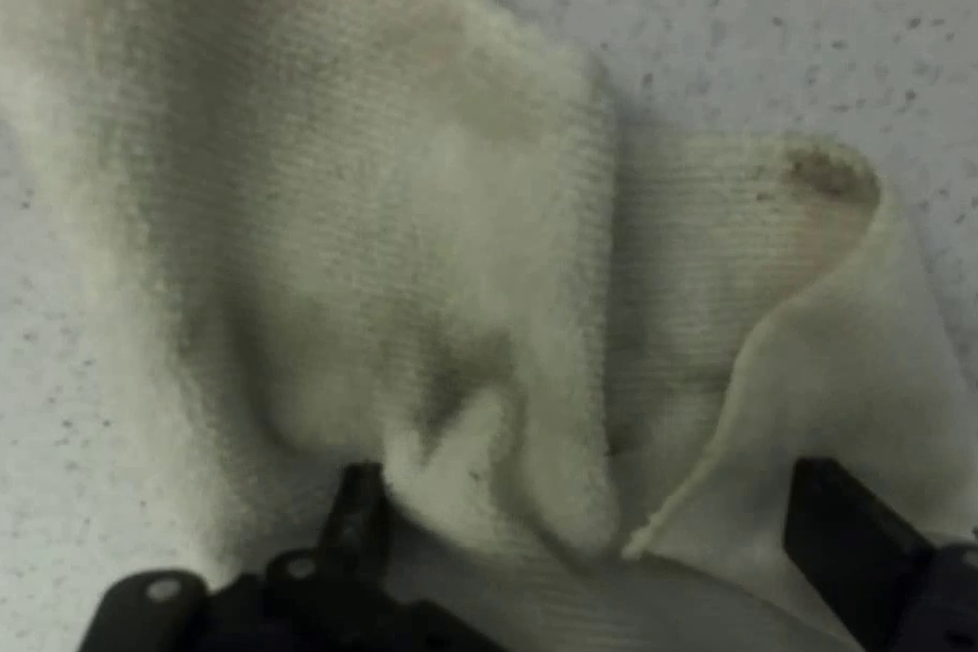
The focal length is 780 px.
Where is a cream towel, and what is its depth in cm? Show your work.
Pixel: (429, 192)
Endpoints: (93, 311), (954, 357)
Span in pixels = √((954 - 93)² + (357 - 311)²) = 862 px
Real span ≈ 15.3 cm
Distance from the camera = focal length · real span / span in pixels = 780 · 15.3 / 862 = 13.8 cm
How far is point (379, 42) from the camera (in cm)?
12.1
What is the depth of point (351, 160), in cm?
13.0
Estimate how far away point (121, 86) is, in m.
0.12
